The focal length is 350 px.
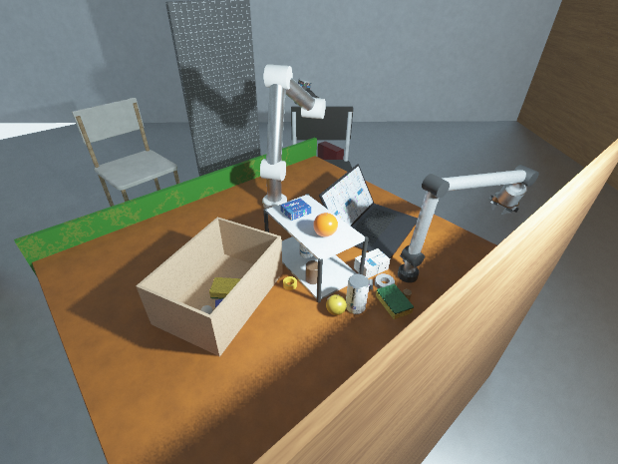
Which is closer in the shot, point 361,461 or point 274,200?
point 361,461

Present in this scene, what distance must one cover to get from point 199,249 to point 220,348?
0.362 m

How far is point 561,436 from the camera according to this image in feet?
5.006

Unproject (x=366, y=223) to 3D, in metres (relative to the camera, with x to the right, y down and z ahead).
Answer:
(0.246, -0.039, 1.515)

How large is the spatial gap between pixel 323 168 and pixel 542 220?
138.6 cm

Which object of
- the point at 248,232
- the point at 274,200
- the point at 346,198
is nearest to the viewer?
the point at 248,232

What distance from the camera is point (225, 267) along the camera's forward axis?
1.292 meters

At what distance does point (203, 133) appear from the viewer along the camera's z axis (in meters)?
2.508

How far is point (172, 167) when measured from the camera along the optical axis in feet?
8.121

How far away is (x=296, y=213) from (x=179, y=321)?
50.7 centimetres

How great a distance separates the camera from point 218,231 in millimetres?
1276

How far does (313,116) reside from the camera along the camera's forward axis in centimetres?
155.7

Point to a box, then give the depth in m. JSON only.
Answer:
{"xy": [373, 262], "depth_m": 1.255}

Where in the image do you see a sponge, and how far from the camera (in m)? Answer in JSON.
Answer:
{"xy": [394, 301], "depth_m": 1.139}

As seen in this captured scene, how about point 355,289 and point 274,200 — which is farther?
point 274,200

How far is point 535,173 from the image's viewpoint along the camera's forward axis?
3.784 ft

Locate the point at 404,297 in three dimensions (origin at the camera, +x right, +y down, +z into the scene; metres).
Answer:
(0.311, 0.215, 1.153)

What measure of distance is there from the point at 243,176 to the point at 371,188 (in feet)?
2.136

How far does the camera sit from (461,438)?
4.956ft

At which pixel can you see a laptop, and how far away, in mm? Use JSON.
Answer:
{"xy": [367, 214], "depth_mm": 1572}
